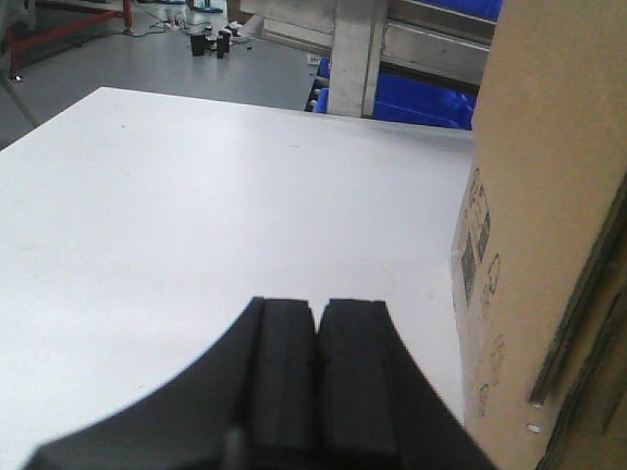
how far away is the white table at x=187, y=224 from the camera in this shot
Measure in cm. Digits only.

46.3

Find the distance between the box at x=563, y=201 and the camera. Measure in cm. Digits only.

17.1

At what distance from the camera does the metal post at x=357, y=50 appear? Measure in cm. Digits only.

70.3

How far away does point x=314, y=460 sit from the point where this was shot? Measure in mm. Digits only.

70

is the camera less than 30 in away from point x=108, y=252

Yes.

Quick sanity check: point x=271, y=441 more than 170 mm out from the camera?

No.

